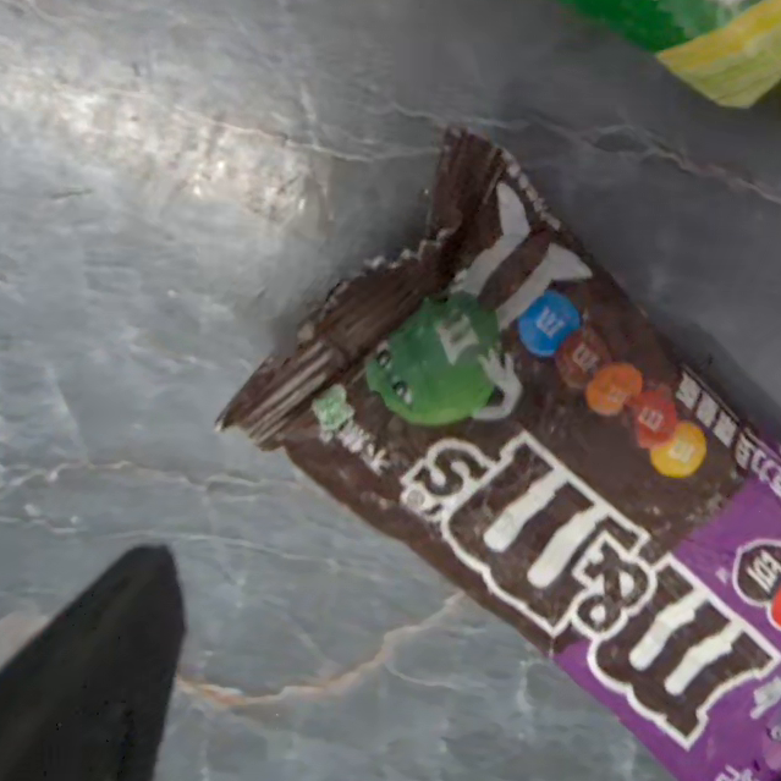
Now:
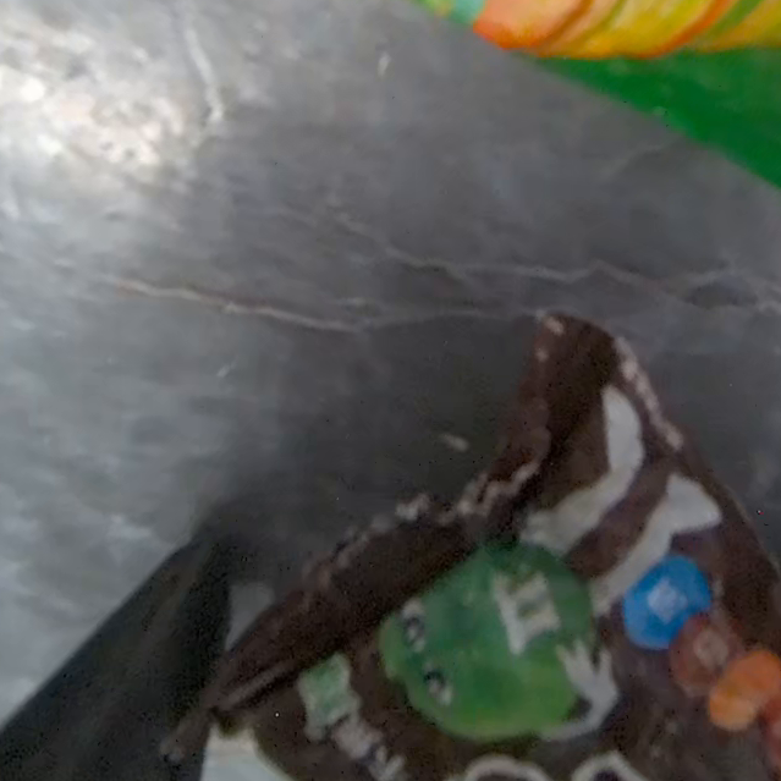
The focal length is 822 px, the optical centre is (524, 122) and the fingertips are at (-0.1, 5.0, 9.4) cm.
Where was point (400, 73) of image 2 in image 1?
out of view
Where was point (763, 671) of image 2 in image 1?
[626, 377]
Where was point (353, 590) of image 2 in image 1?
[341, 327]
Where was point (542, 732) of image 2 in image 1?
[473, 415]
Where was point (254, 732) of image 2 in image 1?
[287, 449]
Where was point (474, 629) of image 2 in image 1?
[423, 351]
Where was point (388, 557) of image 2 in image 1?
[362, 300]
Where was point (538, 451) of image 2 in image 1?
[454, 222]
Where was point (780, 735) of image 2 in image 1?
[643, 422]
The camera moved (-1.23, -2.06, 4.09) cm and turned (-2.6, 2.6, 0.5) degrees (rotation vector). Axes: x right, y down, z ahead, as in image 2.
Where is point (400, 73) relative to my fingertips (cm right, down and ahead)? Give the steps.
In image 1: out of view, so can't triangulate
Depth by eye ≈ 7.9 cm
Right of the camera = (x - centre x) * depth / focal length = (400 - 524) * 7.9 / 822 = -1.2 cm
Down from the camera = (y - centre y) * depth / focal length = (73 - 122) * 7.9 / 822 = -0.5 cm
Offset = (right, down, depth) - fingertips = (-1.2, -0.5, 7.9) - (-0.1, 5.0, 9.4) = (-1.1, -5.5, -1.5) cm
Between the fingers? no
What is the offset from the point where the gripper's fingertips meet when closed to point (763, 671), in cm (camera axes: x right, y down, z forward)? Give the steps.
In image 1: (626, 377)
Lens distortion: small
With the camera's turn undone = (626, 377) rotated by (2.6, -2.6, -0.5) degrees = (589, 335)
Disparity in y = 335 - 671 = -336 px
Pixels from centre = 335 - 122 = 213 px
Depth = (focal length * move down - pixels from centre * move ahead) / disparity = (822 * (-2.06) - 213 * 4.09) / (-336) = (-1693.32 - 871.17) / (-336) = -2564.49 / (-336) = 7.6 cm
Right of the camera ≈ 2.2 cm
Down from the camera ≈ 4.8 cm
Offset = (right, down, depth) - fingertips = (2.2, 4.8, 7.6) - (-0.1, 5.0, 9.4) = (2.3, -0.2, -1.8) cm
Between the fingers? maybe
